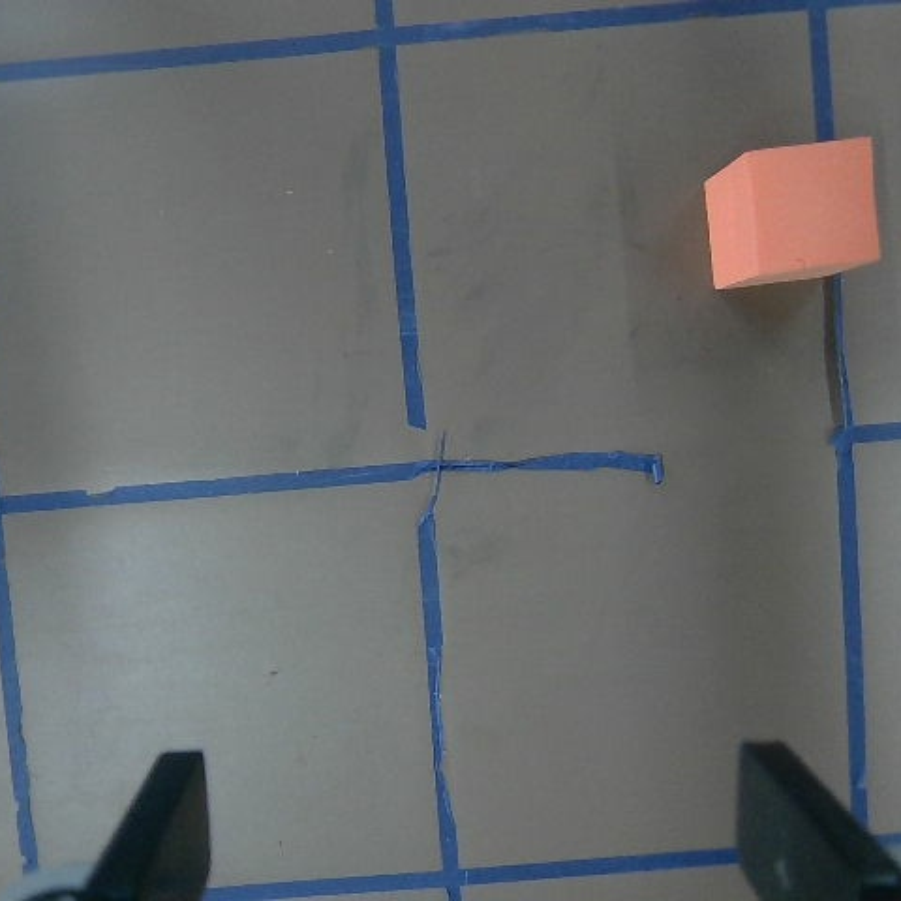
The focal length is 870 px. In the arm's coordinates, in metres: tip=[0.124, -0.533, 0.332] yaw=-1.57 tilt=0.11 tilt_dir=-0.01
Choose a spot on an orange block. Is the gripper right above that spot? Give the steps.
Orange block: at (793, 211)
Spot straight below the gripper: (429, 558)
Offset right in the picture ≈ 0.178 m
Offset up in the picture ≈ 0.173 m
Picture right, in the arm's axes = (cos(yaw), sin(yaw)) = (cos(-1.57), sin(-1.57)) = (0.001, -1.000)
Picture up, in the arm's axes = (-sin(yaw), cos(yaw)) = (1.000, 0.001)
Move = offset right * picture right + offset up * picture up = 0.178 * (0.001, -1.000) + 0.173 * (1.000, 0.001) = (0.173, -0.178) m
New position = tip + move = (0.124, -0.533) + (0.173, -0.178) = (0.297, -0.711) m
Distance to move = sqrt(0.173^2 + (-0.178)^2) = 0.248 m
Lined up (within 0.02 m)? 0.248 >= 0.02, so no
